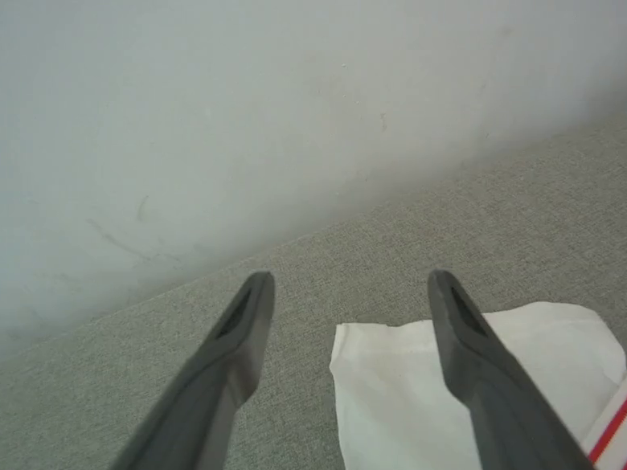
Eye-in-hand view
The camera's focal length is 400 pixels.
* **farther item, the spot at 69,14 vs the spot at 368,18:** spot at 368,18
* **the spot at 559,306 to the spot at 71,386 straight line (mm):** 295
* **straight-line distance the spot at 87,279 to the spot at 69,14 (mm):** 255
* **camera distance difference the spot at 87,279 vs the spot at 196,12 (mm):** 153
